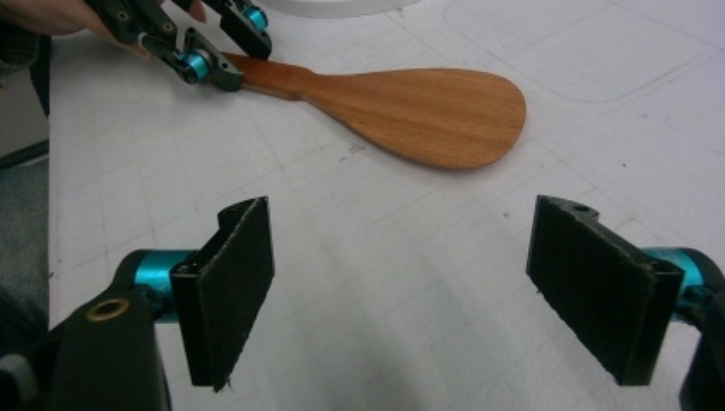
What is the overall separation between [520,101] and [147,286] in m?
0.19

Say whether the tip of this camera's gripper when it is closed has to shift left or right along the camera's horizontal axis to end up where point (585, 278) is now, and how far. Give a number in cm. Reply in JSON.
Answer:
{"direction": "right", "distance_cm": 3.9}

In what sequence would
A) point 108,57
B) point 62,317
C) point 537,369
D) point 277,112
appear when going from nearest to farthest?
point 537,369
point 62,317
point 277,112
point 108,57

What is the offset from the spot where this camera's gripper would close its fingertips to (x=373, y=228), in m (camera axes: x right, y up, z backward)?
(-0.004, -0.004, -0.058)

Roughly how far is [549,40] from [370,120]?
0.442 ft

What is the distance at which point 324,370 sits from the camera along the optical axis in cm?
13.7

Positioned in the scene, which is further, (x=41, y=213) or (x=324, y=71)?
(x=41, y=213)

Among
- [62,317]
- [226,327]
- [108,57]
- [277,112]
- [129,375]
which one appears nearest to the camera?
[129,375]

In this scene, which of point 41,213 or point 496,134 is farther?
point 41,213

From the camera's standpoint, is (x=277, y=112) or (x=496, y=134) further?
(x=277, y=112)

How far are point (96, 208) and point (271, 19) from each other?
19.3cm

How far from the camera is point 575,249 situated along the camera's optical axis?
83 millimetres

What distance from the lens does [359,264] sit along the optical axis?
0.16 metres

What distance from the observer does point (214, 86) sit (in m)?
0.25

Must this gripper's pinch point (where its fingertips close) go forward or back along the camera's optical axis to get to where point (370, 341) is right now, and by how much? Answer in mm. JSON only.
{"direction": "forward", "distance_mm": 28}

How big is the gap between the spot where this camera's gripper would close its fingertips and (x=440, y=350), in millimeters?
56

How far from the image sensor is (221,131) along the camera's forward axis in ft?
0.74

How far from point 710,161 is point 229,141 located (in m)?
0.24

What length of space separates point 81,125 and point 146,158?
0.07 metres

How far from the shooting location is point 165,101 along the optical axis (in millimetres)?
251

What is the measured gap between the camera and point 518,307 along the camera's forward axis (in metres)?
0.14

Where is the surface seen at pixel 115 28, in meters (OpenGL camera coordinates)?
(-0.155, 0.111, -0.232)

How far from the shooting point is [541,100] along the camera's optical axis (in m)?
0.21

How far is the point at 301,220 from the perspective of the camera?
178 mm

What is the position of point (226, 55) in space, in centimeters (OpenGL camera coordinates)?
(-9.6, 10.5, -26.2)

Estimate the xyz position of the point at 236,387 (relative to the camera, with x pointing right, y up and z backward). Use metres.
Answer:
(-0.047, -0.068, -0.137)

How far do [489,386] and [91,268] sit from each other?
0.603 ft
